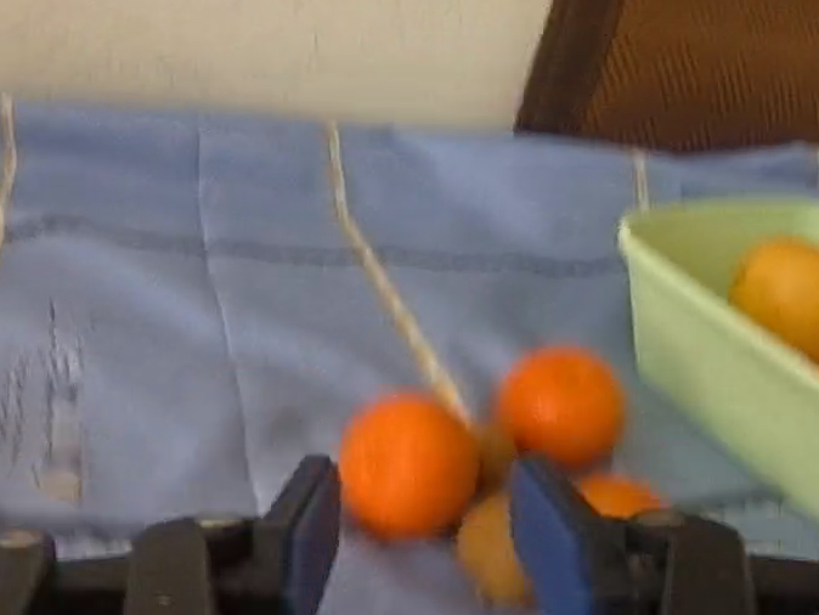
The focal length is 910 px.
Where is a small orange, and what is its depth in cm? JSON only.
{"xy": [561, 405], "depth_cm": 27.3}
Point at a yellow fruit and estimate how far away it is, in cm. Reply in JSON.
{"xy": [805, 294], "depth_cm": 32.9}
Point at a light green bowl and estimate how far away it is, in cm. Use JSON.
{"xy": [805, 432], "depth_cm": 27.6}
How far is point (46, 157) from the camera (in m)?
0.386
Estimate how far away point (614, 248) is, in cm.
44.6
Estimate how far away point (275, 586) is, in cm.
9.8
